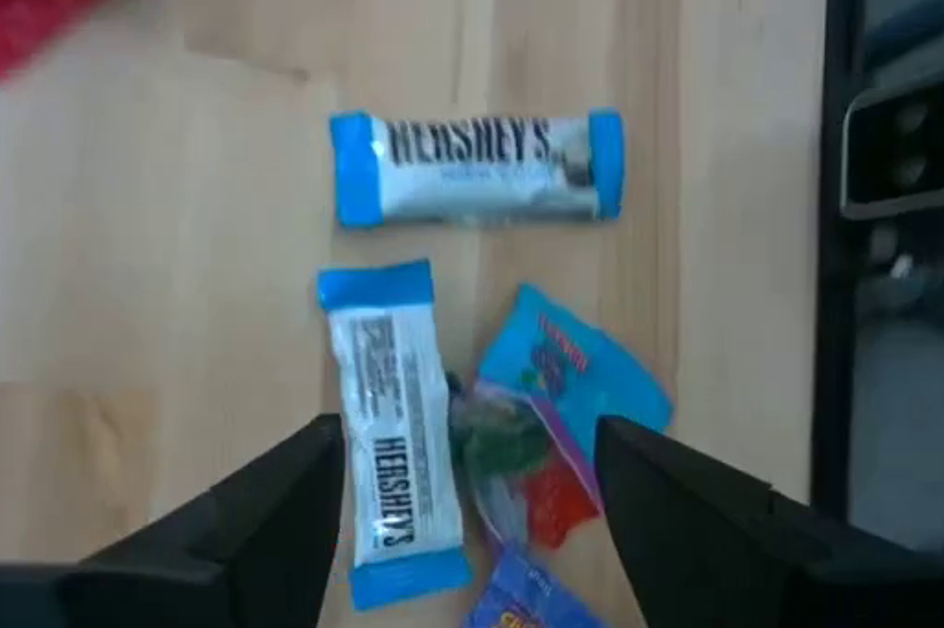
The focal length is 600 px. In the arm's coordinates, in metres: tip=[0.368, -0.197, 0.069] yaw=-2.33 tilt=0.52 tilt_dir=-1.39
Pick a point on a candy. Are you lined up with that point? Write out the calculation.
Candy: at (480, 166)
Where the gripper would land: (390, 418)
Error right in the image ≈ 0.027 m
Error up in the image ≈ 0.072 m
Image right, in the arm's axes = (cos(yaw), sin(yaw)) = (cos(-2.33), sin(-2.33)) = (-0.688, -0.725)
Image up, in the arm's axes = (-sin(yaw), cos(yaw)) = (0.725, -0.688)
Move = error right × image right + error up × image up = 0.027 × (-0.688, -0.725) + 0.072 × (0.725, -0.688) = (0.034, -0.069) m
Target = tip + move = (0.368, -0.197) + (0.034, -0.069) = (0.402, -0.266) m
Length of the move = √(0.034² + (-0.069)²) = 0.077 m
Lined up (within 0.02 m)? 0.077 ≥ 0.02, so no
